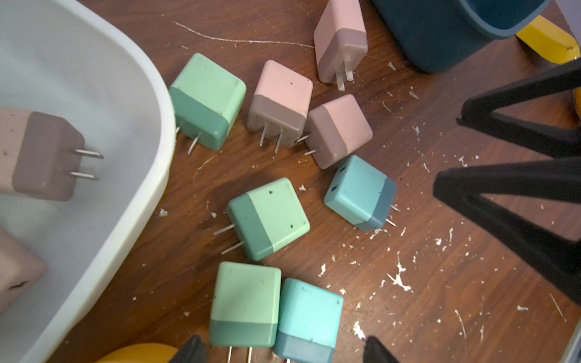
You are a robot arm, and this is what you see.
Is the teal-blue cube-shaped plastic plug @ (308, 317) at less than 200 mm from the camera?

Yes.

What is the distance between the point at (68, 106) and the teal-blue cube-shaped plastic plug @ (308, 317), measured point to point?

Around 200 mm.

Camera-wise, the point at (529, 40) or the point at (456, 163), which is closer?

The point at (456, 163).

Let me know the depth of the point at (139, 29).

Around 181 mm.

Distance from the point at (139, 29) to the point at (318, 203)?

Around 183 mm.

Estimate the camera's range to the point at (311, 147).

Around 201 mm.

